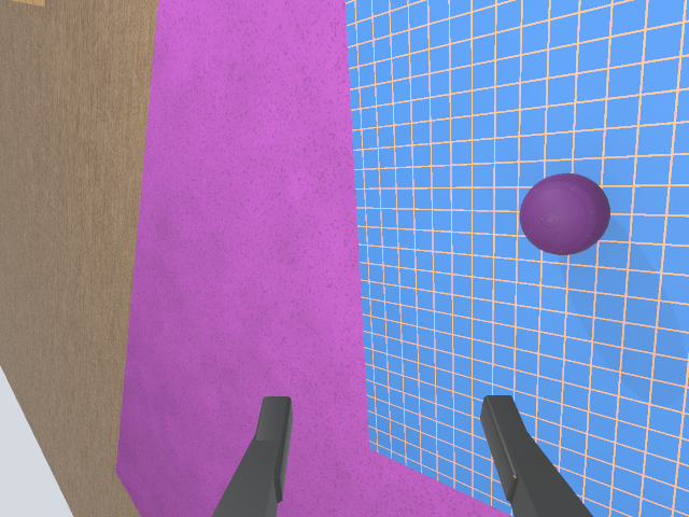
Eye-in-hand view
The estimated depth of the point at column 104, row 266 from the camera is 230.9 cm.
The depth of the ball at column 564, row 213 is 20.1 cm.
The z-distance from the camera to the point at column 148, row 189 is 54.4 cm.
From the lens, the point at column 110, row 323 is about 242.0 cm away.
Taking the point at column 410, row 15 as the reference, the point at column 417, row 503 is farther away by 7.7 cm.
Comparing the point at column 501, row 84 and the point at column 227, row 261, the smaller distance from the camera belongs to the point at column 501, row 84.
